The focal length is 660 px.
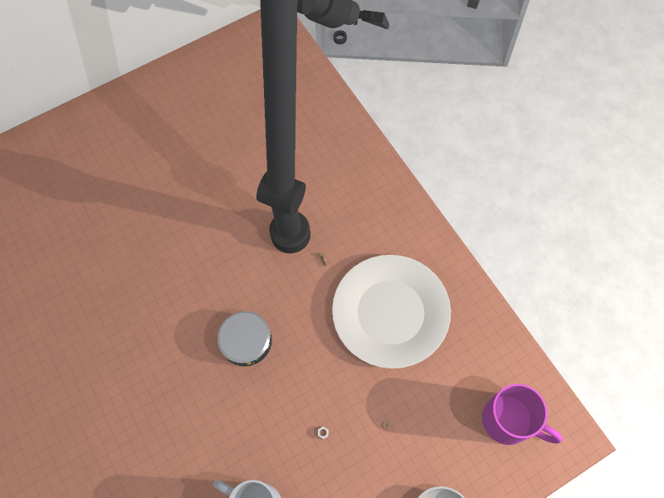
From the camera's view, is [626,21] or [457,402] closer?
[457,402]

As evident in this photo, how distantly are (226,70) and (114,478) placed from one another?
0.769m

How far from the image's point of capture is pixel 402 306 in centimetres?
109.2

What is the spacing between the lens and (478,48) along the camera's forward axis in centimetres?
234.2

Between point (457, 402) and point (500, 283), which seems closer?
point (457, 402)

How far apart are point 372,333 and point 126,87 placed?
0.684 metres

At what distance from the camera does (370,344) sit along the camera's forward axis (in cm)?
106.5

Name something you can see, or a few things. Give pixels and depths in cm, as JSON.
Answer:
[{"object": "mug", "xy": [248, 490], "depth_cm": 99.0}, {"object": "can", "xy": [245, 339], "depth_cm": 104.7}, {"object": "plate", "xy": [391, 311], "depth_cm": 108.9}]

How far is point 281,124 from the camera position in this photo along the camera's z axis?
845mm

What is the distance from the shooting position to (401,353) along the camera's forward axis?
1.054m

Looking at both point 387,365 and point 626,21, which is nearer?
point 387,365

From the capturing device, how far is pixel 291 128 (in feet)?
2.829

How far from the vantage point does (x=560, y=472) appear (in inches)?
38.94

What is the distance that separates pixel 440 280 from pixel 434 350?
0.421ft

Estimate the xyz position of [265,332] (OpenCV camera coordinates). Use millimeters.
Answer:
(-107, 134, 1050)

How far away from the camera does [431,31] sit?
237.8cm

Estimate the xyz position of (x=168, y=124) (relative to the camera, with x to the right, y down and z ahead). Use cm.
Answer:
(-31.0, -23.8, 124.8)

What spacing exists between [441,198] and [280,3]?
1.506 metres
